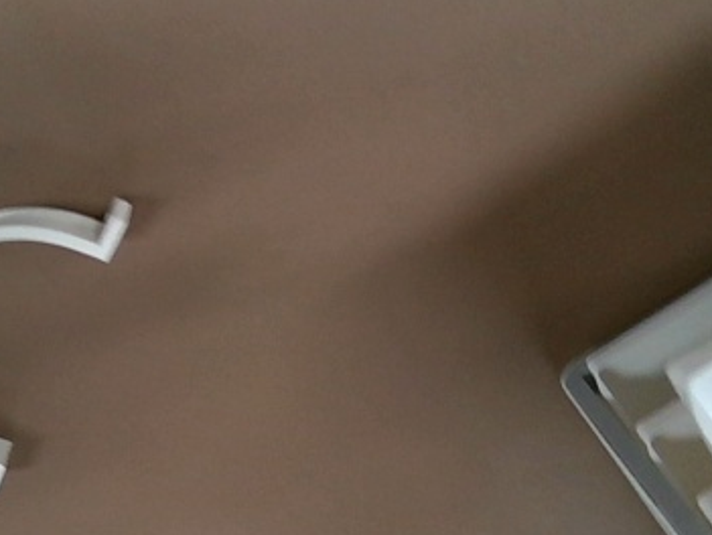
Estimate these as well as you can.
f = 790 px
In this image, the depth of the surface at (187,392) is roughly 46 cm.
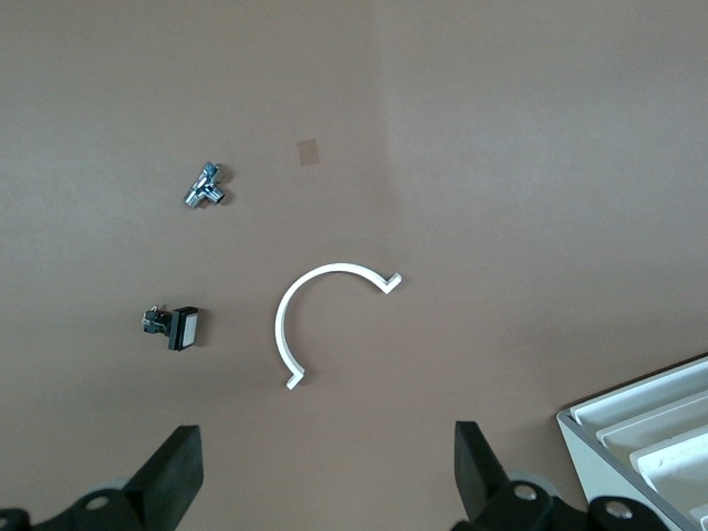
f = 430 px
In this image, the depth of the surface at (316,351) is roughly 55 cm.
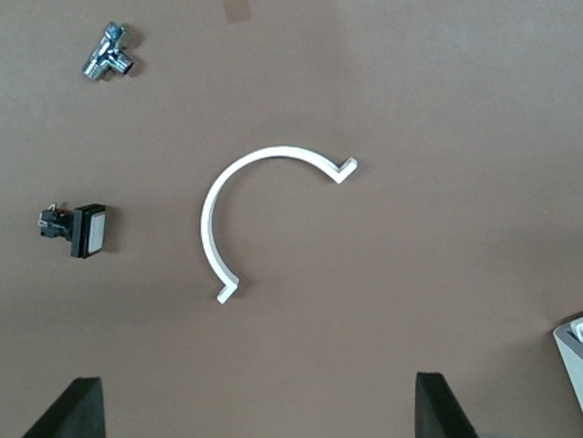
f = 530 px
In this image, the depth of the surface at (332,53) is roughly 51 cm.
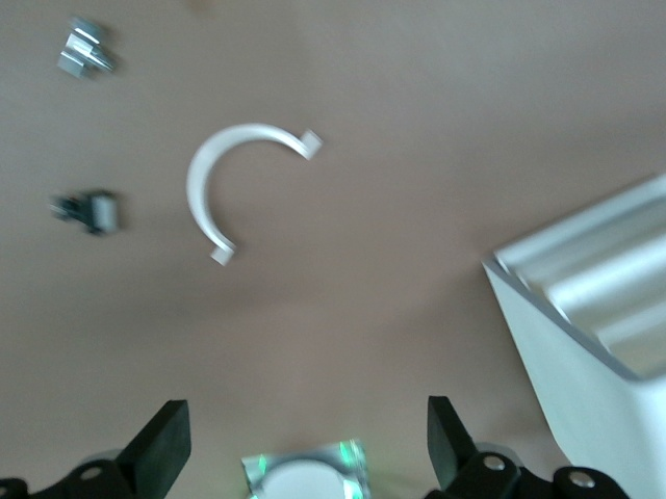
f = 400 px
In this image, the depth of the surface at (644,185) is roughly 53 cm.
